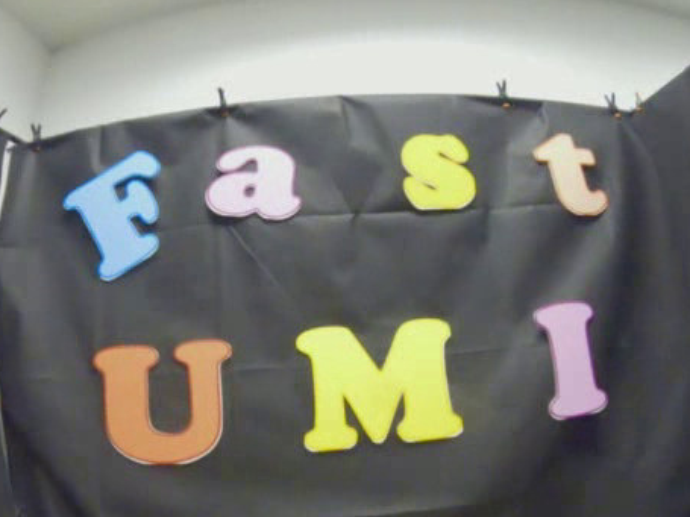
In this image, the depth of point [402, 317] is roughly 110 centimeters.
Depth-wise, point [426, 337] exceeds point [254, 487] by 18 centimeters.
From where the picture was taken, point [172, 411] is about 97 centimeters away.
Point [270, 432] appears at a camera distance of 96 centimeters.
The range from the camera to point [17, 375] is 93 centimeters.
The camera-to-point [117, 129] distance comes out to 127 centimeters.
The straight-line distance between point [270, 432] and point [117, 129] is 103 centimeters.
